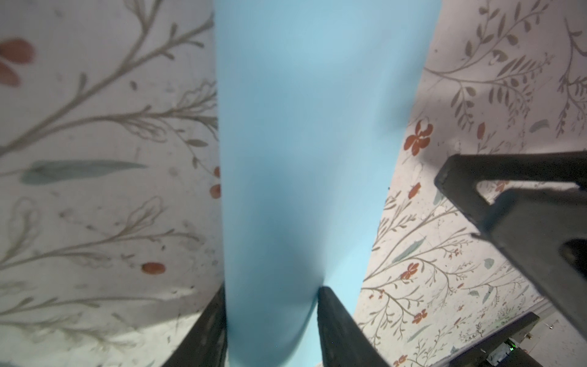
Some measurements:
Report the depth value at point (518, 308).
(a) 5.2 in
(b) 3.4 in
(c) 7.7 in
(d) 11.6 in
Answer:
(d) 11.6 in
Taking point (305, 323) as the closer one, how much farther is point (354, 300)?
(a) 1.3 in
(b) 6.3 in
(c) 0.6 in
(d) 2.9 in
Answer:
(a) 1.3 in
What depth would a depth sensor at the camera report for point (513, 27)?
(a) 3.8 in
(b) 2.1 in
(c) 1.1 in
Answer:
(a) 3.8 in
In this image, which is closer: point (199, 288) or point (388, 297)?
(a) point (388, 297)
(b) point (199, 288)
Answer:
(b) point (199, 288)
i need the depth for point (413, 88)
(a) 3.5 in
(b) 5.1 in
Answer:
(a) 3.5 in
